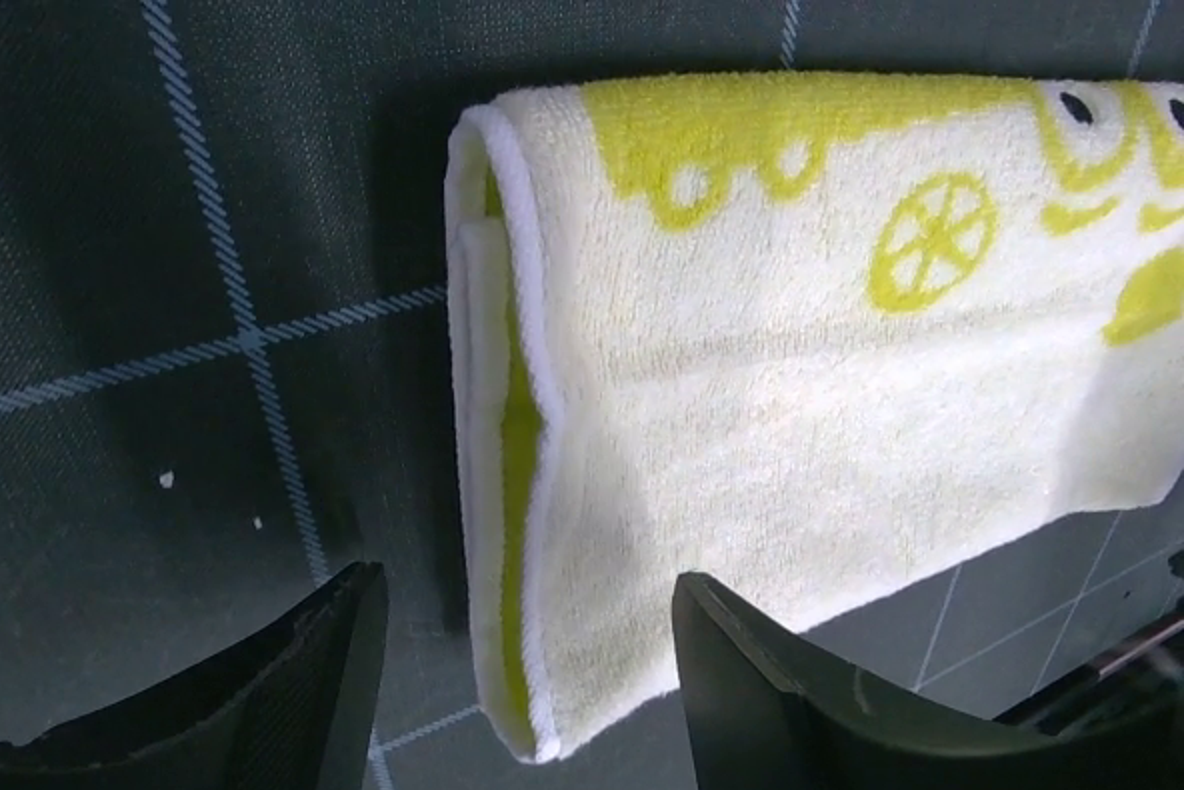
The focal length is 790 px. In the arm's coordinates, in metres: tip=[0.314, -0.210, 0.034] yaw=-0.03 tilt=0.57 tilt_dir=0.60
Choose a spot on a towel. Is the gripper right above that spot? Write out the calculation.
Towel: pixel (805, 339)
Where the gripper would land: (528, 580)
Gap right in the image ≈ 0.062 m
Gap up in the image ≈ 0.037 m
Image right, in the arm's axes = (cos(yaw), sin(yaw)) = (cos(-0.03), sin(-0.03)) = (1.000, -0.030)
Image up, in the arm's axes = (-sin(yaw), cos(yaw)) = (0.030, 1.000)
Move = gap right × image right + gap up × image up = 0.062 × (1.000, -0.030) + 0.037 × (0.030, 1.000) = (0.063, 0.035) m
New position = tip + move = (0.314, -0.210) + (0.063, 0.035) = (0.377, -0.175) m
Length of the move = √(0.063² + 0.035²) = 0.072 m
Lined up (within 0.02 m)? 0.072 ≥ 0.02, so no
